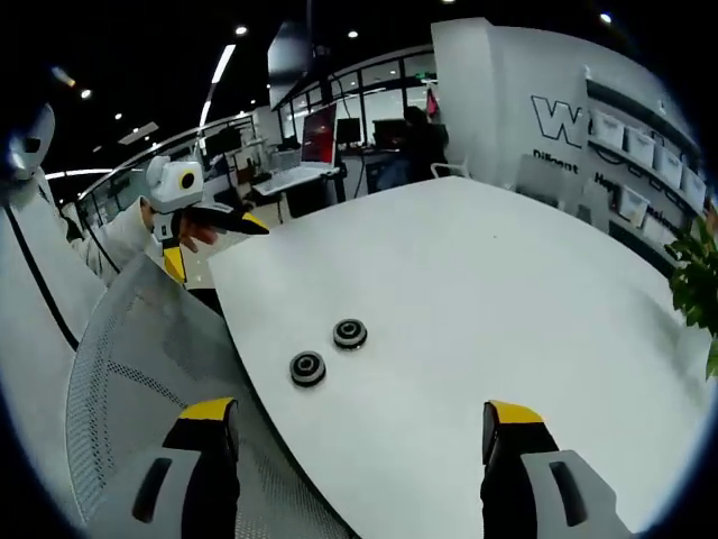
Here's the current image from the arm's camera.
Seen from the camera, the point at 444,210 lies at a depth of 67.5 centimetres.
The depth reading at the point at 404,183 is 208.4 centimetres.
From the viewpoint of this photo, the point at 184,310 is 28.1 centimetres away.
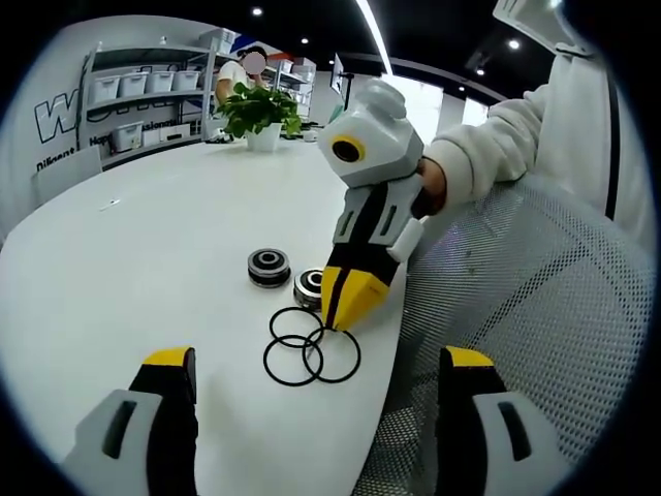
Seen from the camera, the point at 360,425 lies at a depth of 10.9 centimetres.
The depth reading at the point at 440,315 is 21.0 centimetres.
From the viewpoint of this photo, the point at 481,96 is 325.3 centimetres away.
